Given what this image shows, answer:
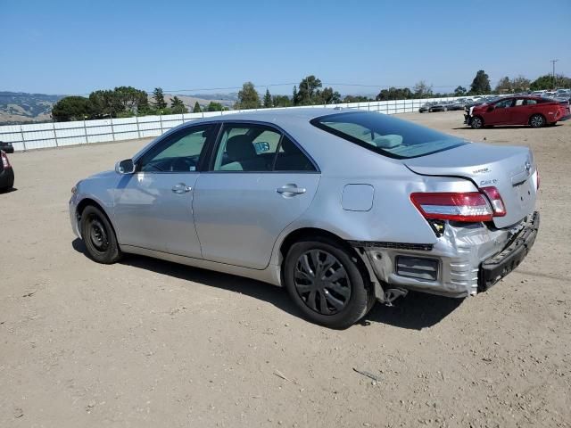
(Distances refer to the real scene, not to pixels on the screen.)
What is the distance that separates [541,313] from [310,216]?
1.95m

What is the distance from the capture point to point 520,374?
3004mm

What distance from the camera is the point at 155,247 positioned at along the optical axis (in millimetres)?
4852

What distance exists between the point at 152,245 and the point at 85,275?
40.5 inches

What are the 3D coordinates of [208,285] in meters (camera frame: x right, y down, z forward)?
(-0.76, 0.71, 4.80)

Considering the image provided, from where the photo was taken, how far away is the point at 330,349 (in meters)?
3.45

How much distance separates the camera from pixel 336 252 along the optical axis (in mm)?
3484

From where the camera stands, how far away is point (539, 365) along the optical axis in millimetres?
3082

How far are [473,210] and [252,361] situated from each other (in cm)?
179

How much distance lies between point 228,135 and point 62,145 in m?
30.2

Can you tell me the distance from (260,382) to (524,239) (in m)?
2.13

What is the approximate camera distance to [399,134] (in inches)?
157

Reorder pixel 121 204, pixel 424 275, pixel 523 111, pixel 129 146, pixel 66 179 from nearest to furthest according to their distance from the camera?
pixel 424 275, pixel 121 204, pixel 66 179, pixel 523 111, pixel 129 146

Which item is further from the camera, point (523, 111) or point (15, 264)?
point (523, 111)

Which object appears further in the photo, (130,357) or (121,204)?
(121,204)

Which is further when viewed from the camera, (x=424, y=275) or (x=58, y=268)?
(x=58, y=268)

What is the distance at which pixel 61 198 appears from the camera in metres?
10.4

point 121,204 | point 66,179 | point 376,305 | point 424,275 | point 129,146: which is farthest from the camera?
point 129,146

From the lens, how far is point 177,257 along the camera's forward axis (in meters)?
4.70

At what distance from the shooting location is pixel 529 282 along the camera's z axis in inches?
170

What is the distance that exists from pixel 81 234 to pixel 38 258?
81 centimetres

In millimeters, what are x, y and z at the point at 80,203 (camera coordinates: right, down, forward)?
(-2396, -120, 5672)

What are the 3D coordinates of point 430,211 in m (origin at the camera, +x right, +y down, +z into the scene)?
(0.92, -0.01, 3.07)
